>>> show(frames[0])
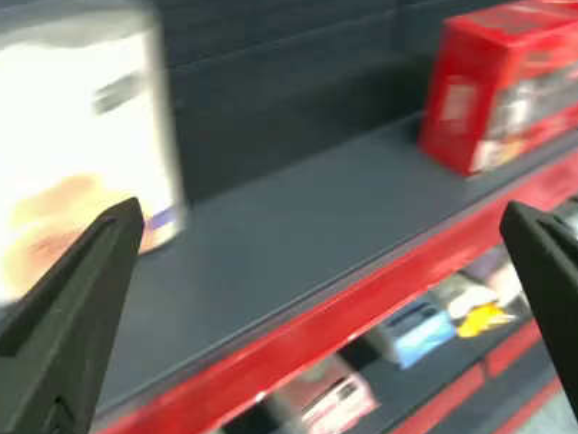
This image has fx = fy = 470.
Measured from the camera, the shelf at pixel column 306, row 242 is 39 cm away.
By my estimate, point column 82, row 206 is 33 cm from the camera.
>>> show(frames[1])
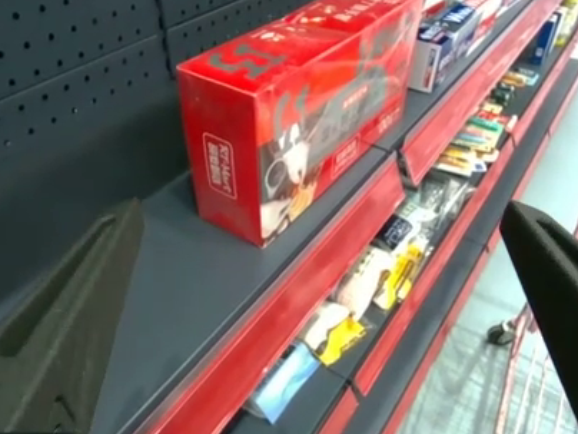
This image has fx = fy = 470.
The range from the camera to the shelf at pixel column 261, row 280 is 34 cm.
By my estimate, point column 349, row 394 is 74 cm from the camera.
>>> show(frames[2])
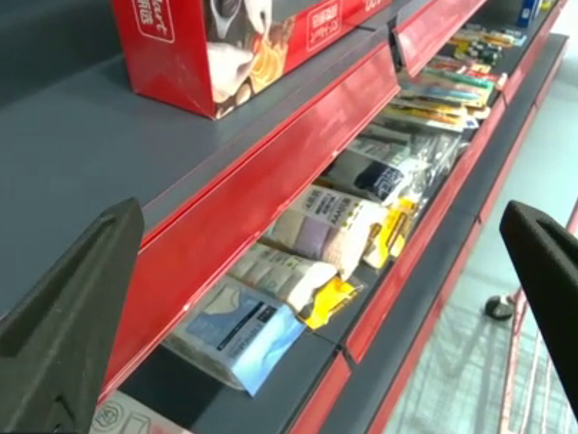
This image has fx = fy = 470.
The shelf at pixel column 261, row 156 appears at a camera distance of 26 cm.
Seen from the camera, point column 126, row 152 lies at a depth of 25 cm.
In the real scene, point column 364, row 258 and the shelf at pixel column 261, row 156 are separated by 53 cm, point to point.
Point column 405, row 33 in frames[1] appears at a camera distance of 42 cm.
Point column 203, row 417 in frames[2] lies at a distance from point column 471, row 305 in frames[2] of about 97 cm.
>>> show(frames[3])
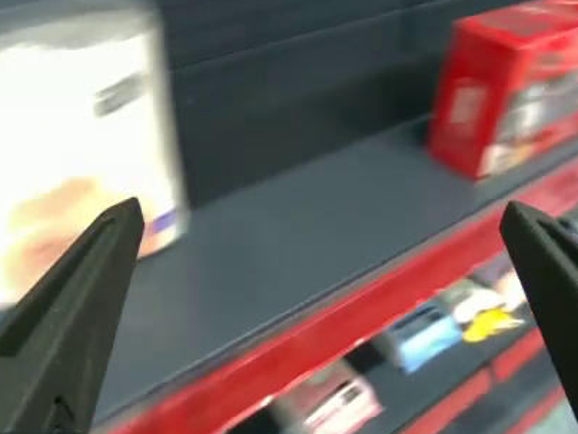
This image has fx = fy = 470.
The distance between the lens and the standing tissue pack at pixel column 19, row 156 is 28 cm.
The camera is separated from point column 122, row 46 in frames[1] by 56 cm.
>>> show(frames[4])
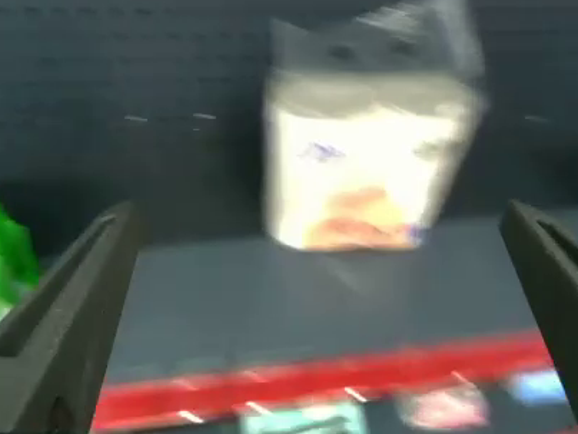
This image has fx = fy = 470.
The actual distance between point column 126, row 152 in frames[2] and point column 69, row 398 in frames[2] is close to 18 cm.
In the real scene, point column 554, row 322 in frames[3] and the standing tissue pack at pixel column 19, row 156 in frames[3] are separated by 29 cm, point to point.
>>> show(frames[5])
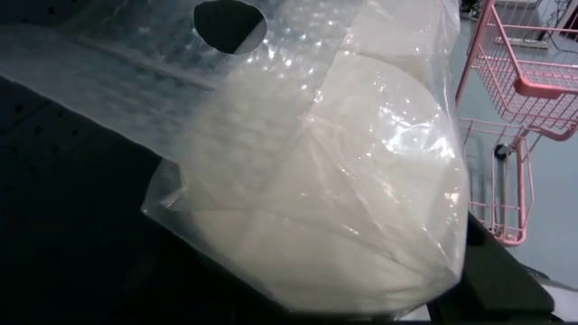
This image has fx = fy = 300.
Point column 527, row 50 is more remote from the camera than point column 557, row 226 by 84 cm.
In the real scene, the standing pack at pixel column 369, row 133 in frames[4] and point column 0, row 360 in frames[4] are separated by 33 cm, point to point.
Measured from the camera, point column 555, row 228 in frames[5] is 114 cm away.
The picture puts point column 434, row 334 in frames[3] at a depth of 78 cm.
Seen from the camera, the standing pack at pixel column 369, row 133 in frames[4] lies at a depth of 38 cm.
